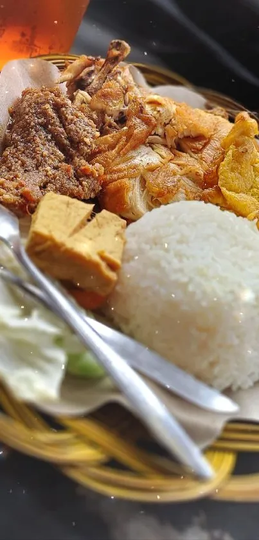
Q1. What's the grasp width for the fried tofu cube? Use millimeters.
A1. 48

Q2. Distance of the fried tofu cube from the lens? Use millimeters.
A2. 336

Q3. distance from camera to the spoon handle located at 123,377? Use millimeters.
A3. 310

